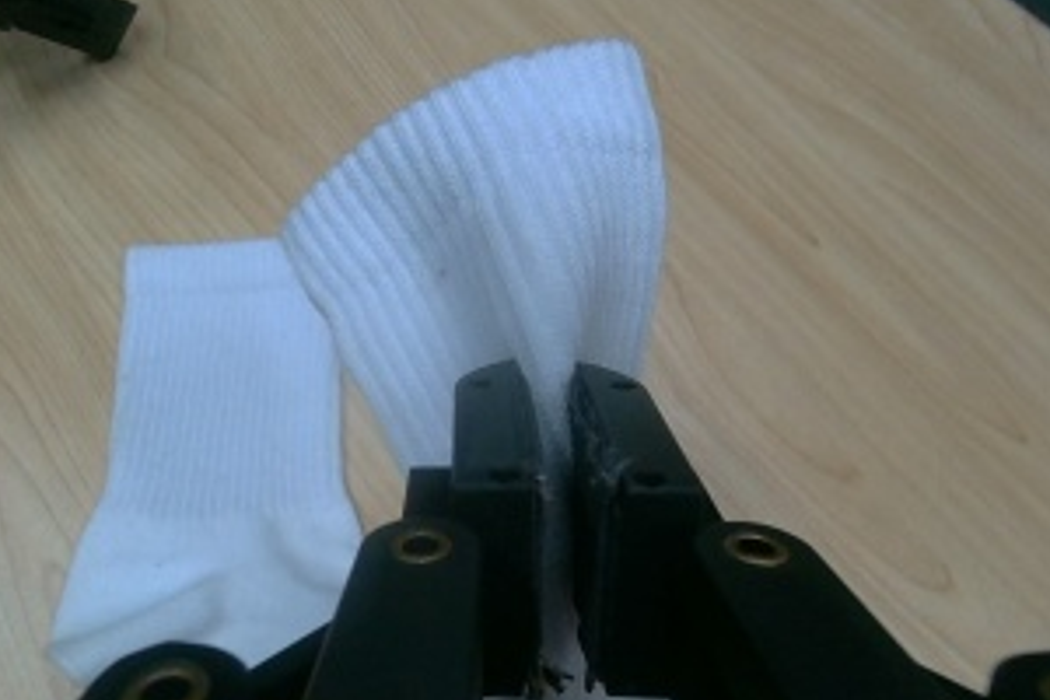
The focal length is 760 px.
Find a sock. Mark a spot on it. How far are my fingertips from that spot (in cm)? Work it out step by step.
Where the fingertips would meet: pixel (528, 439), depth ~ 11.2 cm
Sock: pixel (218, 544), depth ~ 22.0 cm
Forward = object depth - fingertip depth = 22.0 - 11.2 = 10.8 cm
Right of the fingertips ~ -8.1 cm
Down from the fingertips ~ 3.7 cm
Straight-line distance = sqrt(forward**2 + right**2 + down**2) = sqrt(10.8**2 + (-8.1)**2 + 3.7**2) = 14.0 cm
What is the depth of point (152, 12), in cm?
31.6
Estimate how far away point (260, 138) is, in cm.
29.2
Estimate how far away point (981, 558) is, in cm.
24.2
